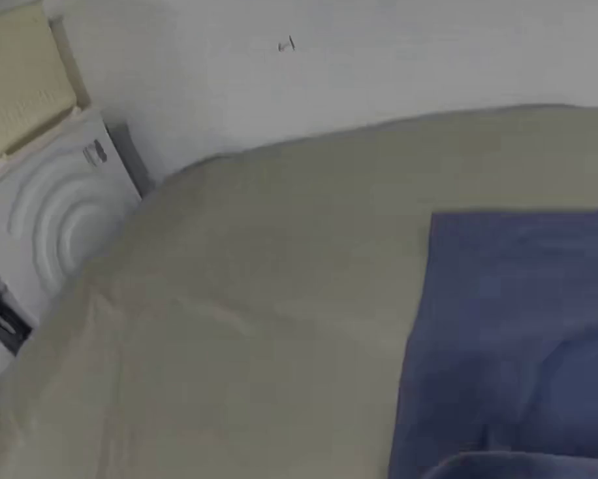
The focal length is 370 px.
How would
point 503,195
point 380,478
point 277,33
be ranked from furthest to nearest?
1. point 277,33
2. point 503,195
3. point 380,478

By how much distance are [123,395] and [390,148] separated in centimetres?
59.9

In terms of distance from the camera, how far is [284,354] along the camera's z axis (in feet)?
1.023

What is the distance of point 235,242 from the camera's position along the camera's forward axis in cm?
54.4

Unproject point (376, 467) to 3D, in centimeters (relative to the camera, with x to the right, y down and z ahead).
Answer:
(4.2, 14.0, 19.6)

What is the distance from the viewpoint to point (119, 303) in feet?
1.795

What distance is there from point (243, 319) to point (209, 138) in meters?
0.940

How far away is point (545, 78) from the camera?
781 mm

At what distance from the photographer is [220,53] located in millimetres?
1031

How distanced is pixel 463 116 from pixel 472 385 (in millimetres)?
756

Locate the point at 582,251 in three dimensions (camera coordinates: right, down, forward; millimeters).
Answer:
(249, -3, 266)

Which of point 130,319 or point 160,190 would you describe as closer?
point 130,319

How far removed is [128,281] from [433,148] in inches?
22.31

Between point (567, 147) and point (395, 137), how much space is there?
35.0cm

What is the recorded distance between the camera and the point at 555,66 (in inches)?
29.80

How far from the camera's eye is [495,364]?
0.211 meters

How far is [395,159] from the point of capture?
63.4cm

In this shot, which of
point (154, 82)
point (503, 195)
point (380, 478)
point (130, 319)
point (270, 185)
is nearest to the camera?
point (380, 478)

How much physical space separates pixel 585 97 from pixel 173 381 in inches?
42.79

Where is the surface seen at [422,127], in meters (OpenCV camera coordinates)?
(0.258, -0.263, 0.793)

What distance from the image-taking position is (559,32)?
27.96 inches

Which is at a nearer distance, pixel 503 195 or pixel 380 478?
pixel 380 478

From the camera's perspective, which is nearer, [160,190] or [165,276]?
[165,276]
